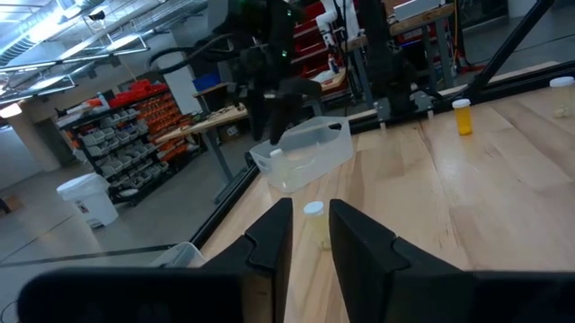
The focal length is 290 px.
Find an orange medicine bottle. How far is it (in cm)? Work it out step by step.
Pixel: (462, 104)
Endpoints: (460, 99), (464, 134)
Apparent span = √((464 − 460)² + (134 − 99)²) = 35 px
Actual span ≈ 6.4 cm
Depth = focal length × actual span / apparent span = 290 × 6.4 / 35 = 53.0 cm
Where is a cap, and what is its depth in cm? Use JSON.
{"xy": [314, 207], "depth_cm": 36.1}
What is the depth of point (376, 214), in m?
0.408
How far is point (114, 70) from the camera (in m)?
5.369
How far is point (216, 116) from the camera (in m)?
2.808
